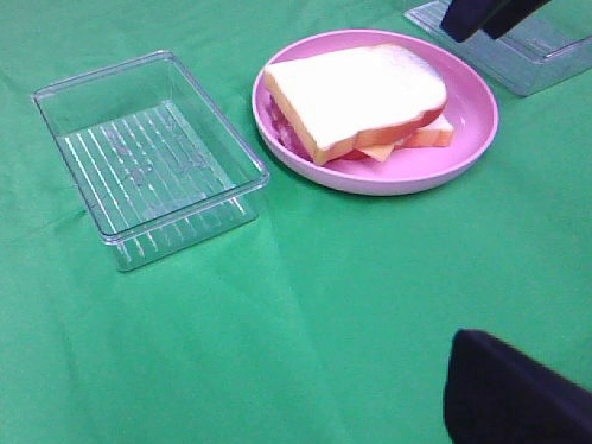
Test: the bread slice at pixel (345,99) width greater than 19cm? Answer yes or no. No.
